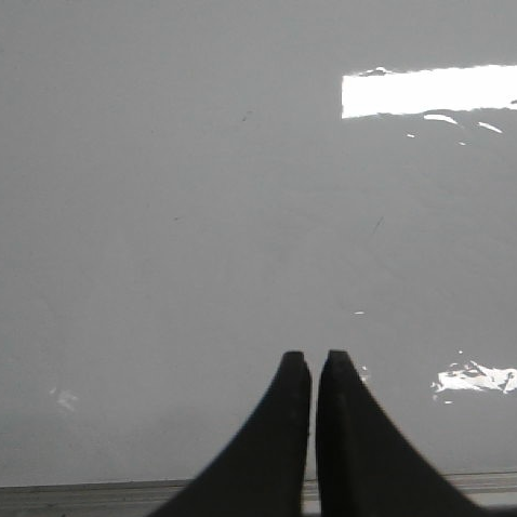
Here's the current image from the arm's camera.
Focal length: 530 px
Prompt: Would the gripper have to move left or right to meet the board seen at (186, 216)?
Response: left

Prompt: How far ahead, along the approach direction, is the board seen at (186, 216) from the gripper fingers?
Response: 175 millimetres

